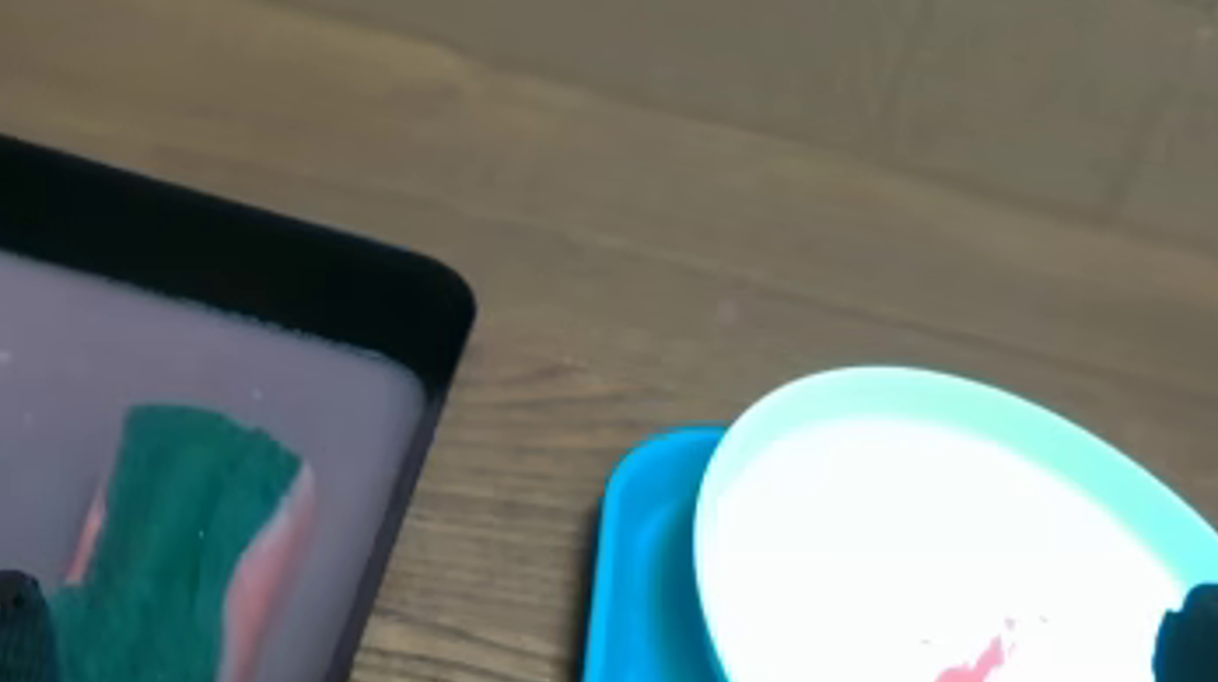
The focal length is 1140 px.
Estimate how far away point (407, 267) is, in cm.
35.5
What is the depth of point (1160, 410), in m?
0.486
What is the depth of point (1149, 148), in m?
0.625
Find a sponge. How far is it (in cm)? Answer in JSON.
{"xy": [169, 564], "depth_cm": 25.1}
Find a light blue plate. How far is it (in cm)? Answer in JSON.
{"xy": [957, 617], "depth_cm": 32.7}
